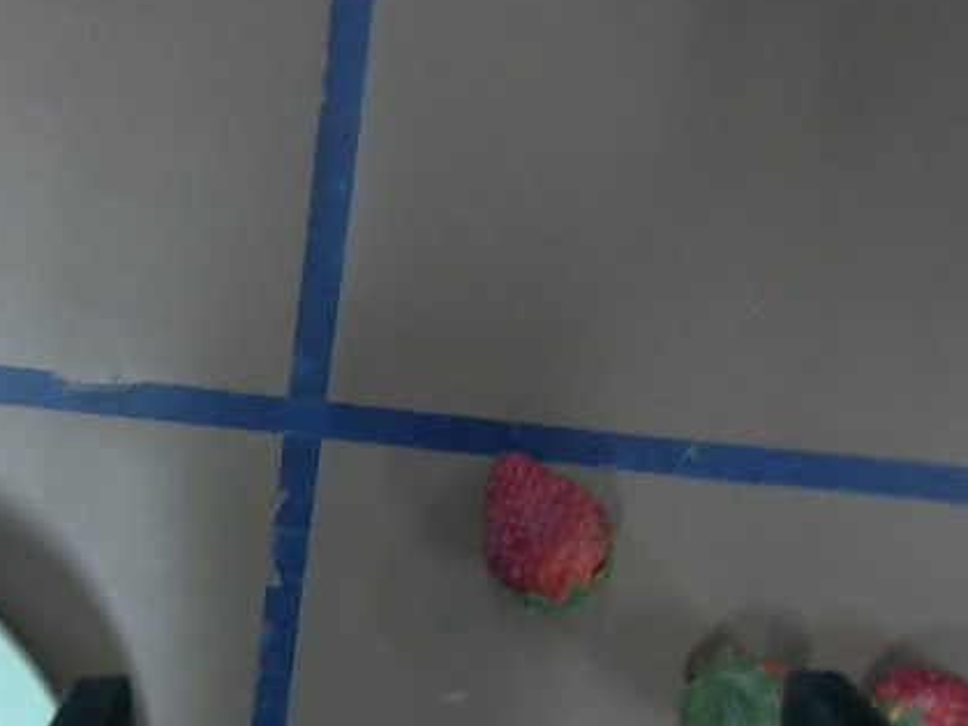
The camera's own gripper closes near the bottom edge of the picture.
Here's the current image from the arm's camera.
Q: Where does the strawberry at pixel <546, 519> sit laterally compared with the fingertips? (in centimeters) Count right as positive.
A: 2.7
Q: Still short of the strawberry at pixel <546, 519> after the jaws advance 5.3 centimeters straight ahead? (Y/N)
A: Y
